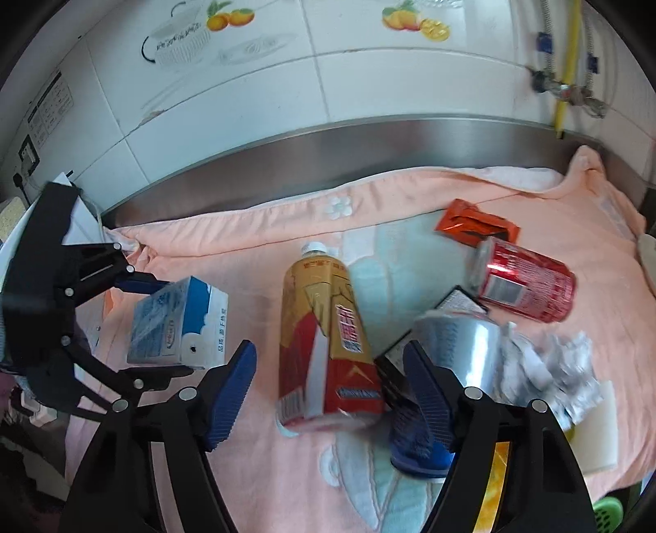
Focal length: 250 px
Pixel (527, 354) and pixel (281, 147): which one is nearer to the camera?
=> Pixel (527, 354) is the nearer one.
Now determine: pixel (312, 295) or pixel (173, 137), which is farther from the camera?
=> Pixel (173, 137) is more distant.
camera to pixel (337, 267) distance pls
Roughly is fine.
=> The camera is 21 centimetres from pixel (337, 267).
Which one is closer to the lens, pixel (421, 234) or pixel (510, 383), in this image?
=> Pixel (510, 383) is nearer the lens.
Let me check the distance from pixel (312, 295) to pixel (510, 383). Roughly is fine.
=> approx 17 centimetres
